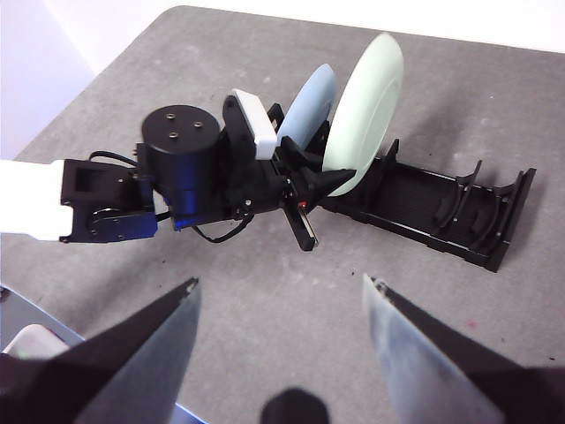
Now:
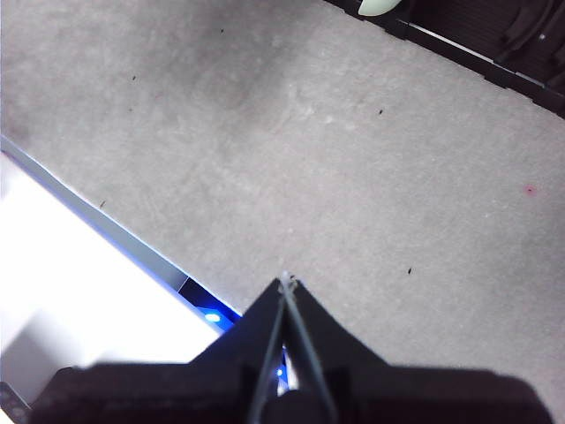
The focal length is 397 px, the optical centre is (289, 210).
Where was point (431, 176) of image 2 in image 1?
hidden
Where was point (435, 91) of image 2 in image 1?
[389, 256]
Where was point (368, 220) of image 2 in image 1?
[355, 359]
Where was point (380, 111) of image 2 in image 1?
[352, 273]
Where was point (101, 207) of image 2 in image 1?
hidden
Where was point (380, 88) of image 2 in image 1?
[350, 257]
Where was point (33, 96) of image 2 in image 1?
[80, 281]
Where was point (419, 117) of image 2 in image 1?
[381, 276]
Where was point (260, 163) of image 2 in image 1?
[265, 320]
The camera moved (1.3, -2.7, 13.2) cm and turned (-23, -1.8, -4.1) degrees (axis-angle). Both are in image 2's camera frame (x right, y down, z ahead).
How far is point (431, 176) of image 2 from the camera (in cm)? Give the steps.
Match in image 1: hidden, so can't triangulate
Estimated depth ≈ 39.2 cm
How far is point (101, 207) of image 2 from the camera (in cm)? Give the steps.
Match in image 1: hidden, so can't triangulate
Estimated depth ≈ 46.1 cm
